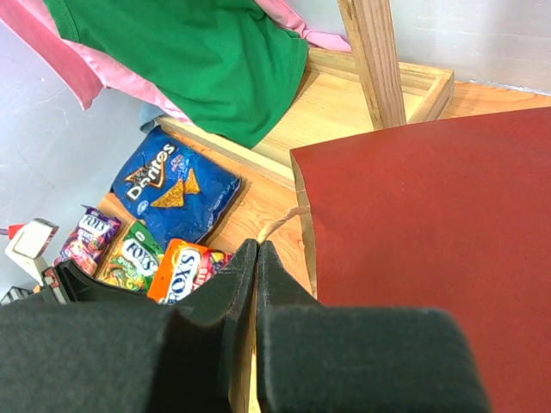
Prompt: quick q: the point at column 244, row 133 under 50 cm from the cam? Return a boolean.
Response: False

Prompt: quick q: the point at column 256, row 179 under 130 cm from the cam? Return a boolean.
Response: True

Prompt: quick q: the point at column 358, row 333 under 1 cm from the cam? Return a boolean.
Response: False

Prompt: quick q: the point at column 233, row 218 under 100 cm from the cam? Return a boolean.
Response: True

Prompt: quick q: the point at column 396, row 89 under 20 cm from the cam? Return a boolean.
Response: False

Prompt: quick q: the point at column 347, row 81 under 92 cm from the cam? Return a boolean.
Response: True

